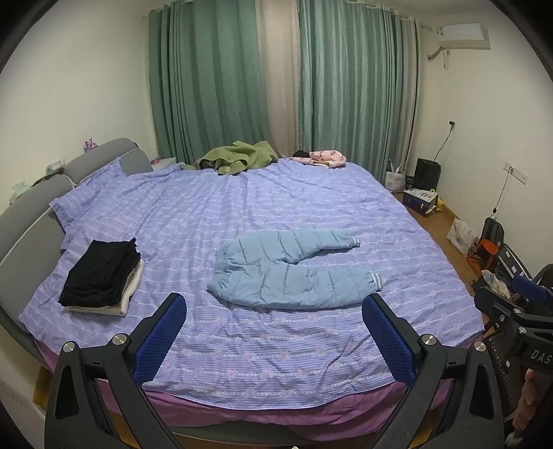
Question: How far is pixel x=364, y=160 from where the picture was taken? I need it in m.
Answer: 2.40 m, roughly.

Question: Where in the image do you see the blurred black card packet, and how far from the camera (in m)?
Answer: I don't see the blurred black card packet anywhere in the frame.

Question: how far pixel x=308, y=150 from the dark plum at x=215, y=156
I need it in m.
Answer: I can't spot any dark plum.

Question: Where along the depth axis is the striped purple bed cover at x=242, y=207, counting from the camera? I need it in m.
Answer: The striped purple bed cover at x=242, y=207 sits about 0.98 m away.

